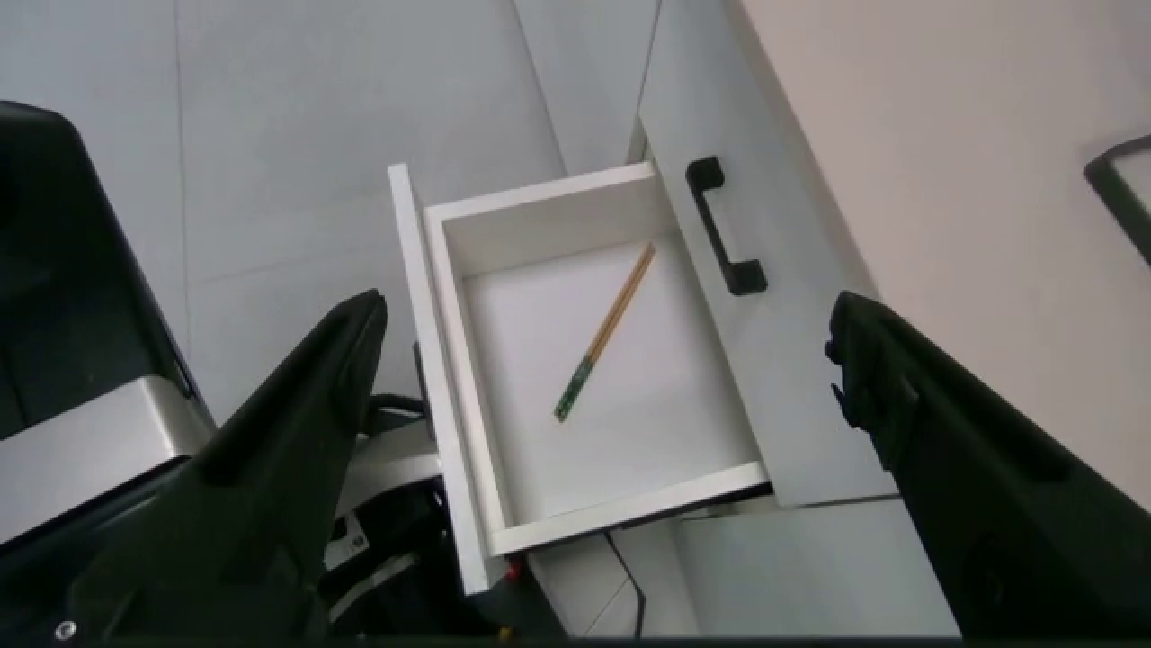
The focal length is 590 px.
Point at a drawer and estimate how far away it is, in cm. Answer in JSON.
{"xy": [522, 254], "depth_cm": 66.1}
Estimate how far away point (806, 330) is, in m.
0.335
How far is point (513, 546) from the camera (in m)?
0.457
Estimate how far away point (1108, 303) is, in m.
0.218
